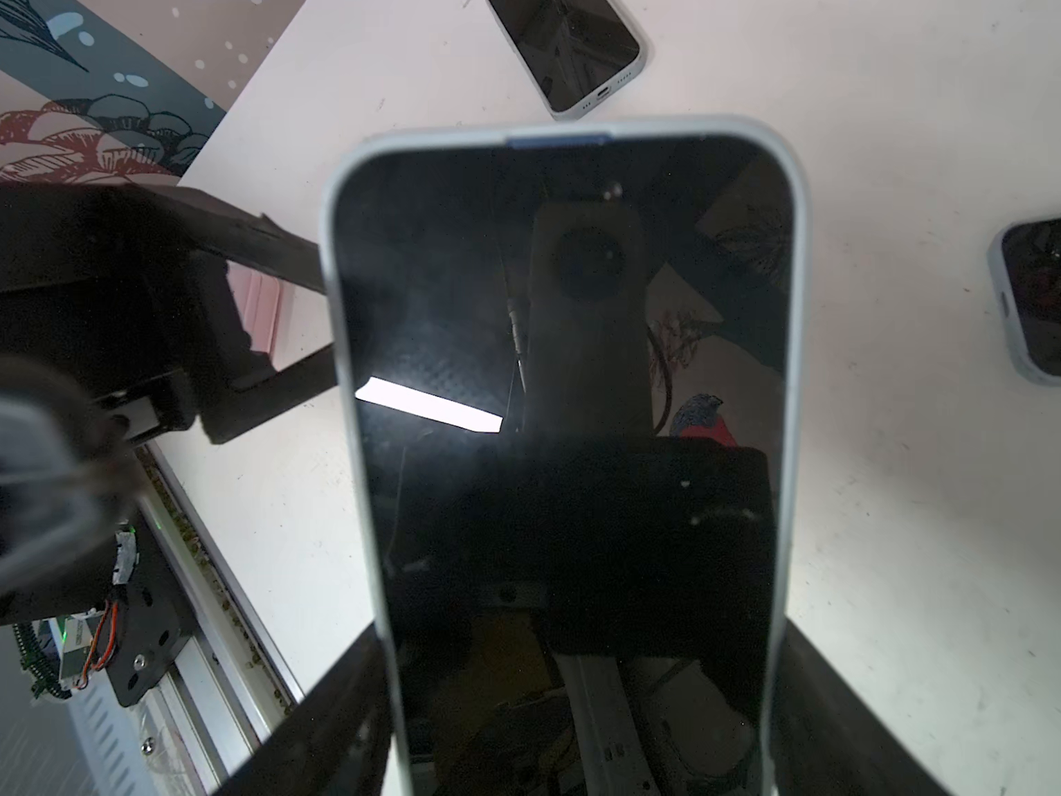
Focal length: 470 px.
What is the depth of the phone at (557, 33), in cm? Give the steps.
True span: about 7.4 cm
Edge pixels: (519, 56), (612, 2)
Span in the image = sqrt((612 - 519)^2 + (56 - 2)^2) = 108 px
Distance = focal length * true span / span in the image = 470 * 7.4 / 108 = 32.2 cm
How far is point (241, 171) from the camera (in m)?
0.442
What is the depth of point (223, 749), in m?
0.305
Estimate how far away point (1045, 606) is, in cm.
19.4
